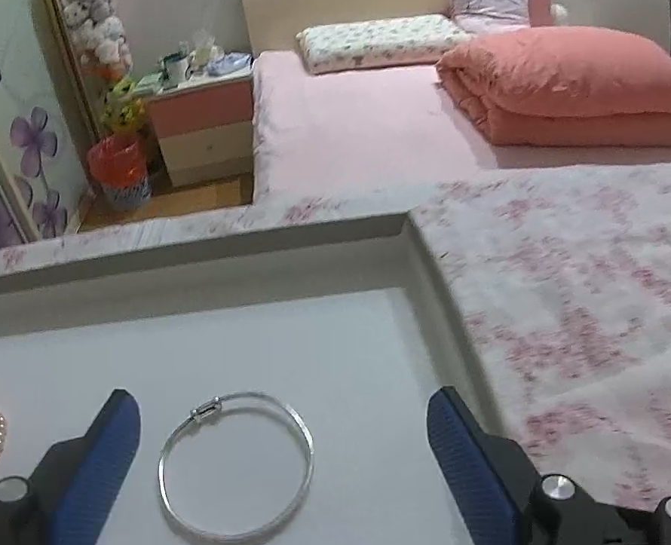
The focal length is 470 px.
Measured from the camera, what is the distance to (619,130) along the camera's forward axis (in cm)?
102.0

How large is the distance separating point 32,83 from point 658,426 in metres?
2.111

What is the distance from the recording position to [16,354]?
0.245m

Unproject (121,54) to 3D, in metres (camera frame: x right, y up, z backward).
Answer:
(-0.926, 0.979, -1.736)

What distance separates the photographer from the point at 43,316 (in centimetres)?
26.5

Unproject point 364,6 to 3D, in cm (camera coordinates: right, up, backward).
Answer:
(15.8, 119.6, -184.7)

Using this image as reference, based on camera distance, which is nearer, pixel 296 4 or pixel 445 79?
pixel 445 79

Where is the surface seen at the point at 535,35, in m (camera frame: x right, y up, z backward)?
(0.567, 0.645, -1.075)

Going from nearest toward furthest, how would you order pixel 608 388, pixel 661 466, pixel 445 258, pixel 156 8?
pixel 661 466 < pixel 608 388 < pixel 445 258 < pixel 156 8

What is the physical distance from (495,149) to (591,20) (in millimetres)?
1749

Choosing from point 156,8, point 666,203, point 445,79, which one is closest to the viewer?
point 666,203

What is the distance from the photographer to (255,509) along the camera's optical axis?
170 millimetres

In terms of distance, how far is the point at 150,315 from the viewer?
26.4 cm

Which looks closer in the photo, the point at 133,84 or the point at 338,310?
the point at 338,310

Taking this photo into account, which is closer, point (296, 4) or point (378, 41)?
point (378, 41)

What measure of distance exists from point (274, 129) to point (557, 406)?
119.9cm

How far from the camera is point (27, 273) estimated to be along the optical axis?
26.0 cm

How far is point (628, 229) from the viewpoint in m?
0.296

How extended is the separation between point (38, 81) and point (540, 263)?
6.686 ft

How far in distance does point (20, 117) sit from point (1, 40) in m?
0.332

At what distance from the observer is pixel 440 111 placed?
1273 mm

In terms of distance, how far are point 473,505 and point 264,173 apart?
1.056 meters

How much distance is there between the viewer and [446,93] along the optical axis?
1.376m
